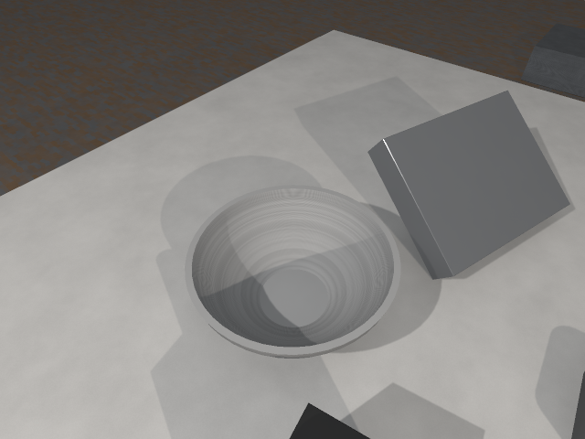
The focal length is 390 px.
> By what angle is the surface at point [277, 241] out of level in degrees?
43
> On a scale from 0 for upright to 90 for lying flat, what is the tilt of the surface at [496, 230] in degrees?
55
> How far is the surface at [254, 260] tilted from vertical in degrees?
49
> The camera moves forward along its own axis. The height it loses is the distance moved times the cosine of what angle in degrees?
45
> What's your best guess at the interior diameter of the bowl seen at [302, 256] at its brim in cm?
15.1
